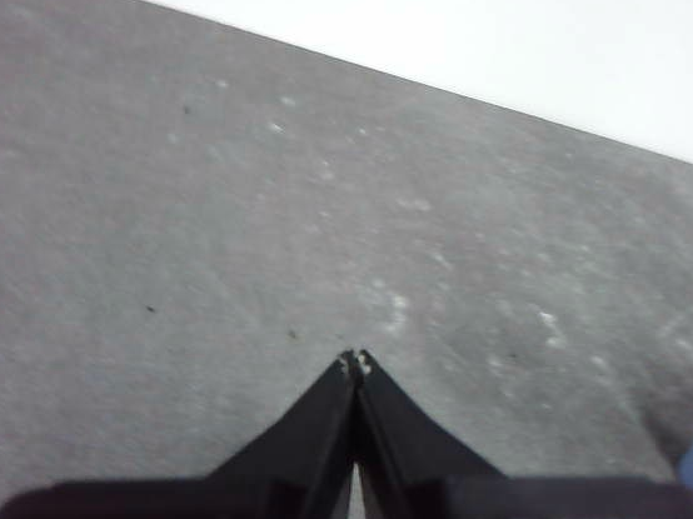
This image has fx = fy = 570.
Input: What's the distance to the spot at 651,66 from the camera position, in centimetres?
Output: 84.2
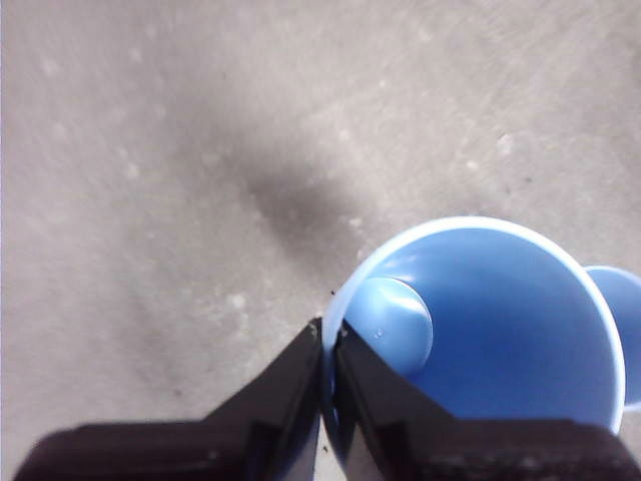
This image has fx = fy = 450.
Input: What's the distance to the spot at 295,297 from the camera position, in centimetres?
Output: 39.0
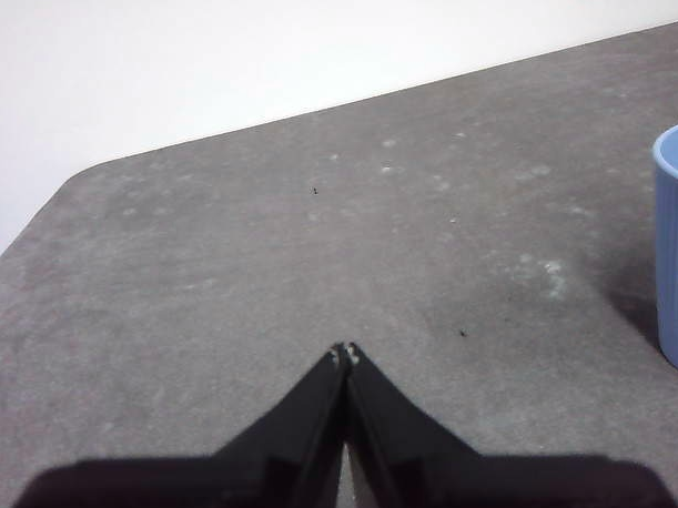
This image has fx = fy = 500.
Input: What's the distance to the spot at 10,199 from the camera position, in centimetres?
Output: 74.8
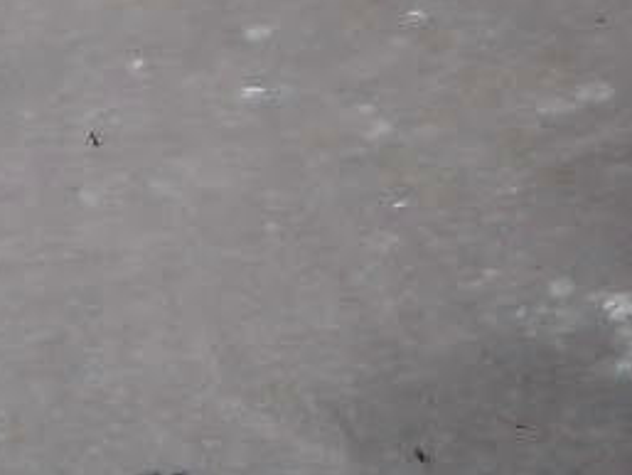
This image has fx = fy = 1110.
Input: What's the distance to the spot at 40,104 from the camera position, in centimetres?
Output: 54.9
